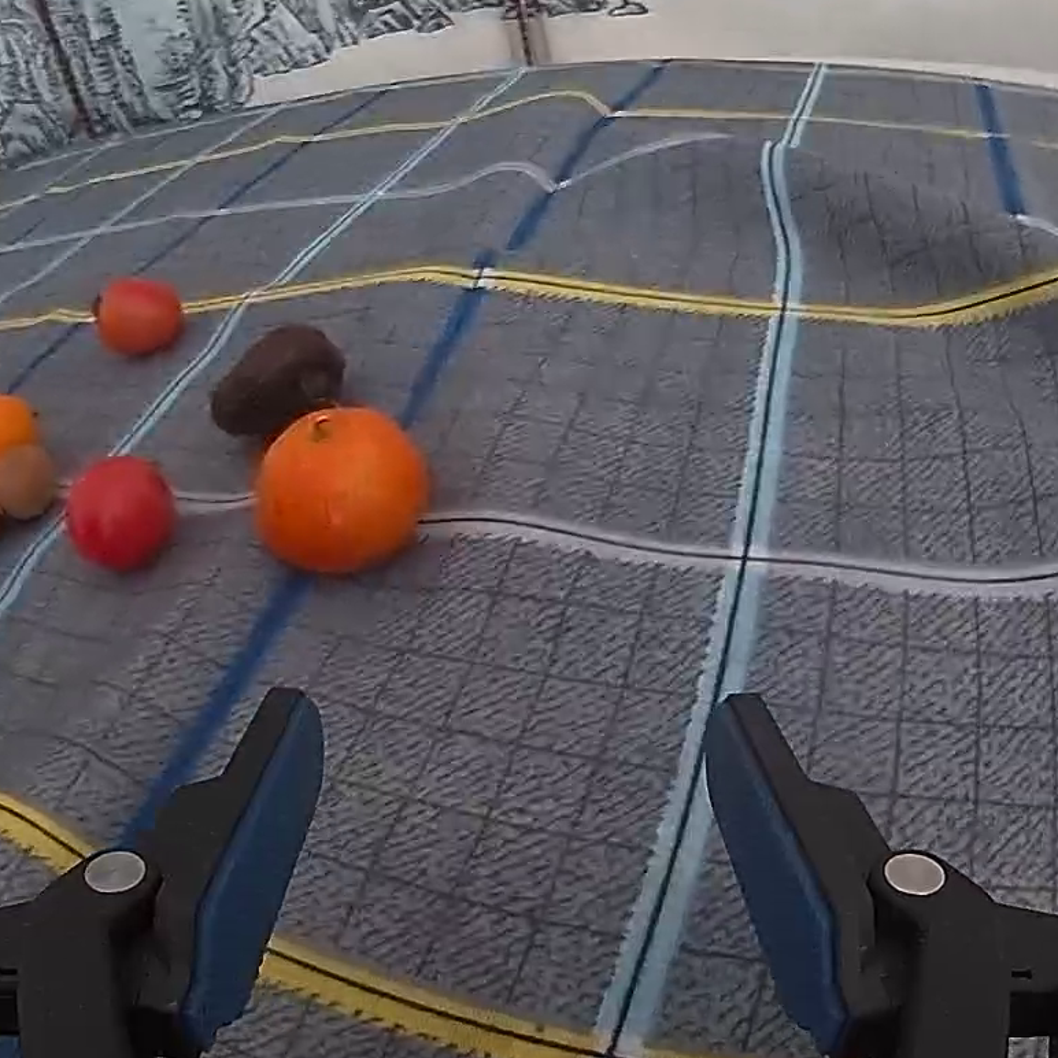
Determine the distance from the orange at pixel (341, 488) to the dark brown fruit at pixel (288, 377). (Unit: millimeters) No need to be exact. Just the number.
58
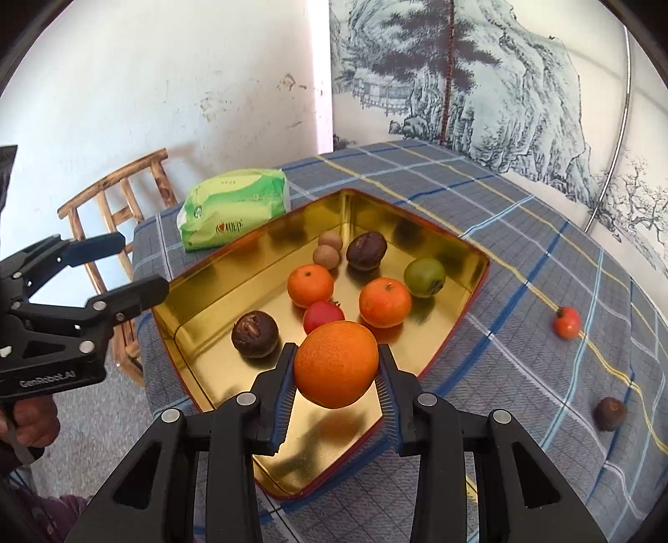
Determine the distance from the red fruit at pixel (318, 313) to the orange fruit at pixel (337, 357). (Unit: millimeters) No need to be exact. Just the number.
91
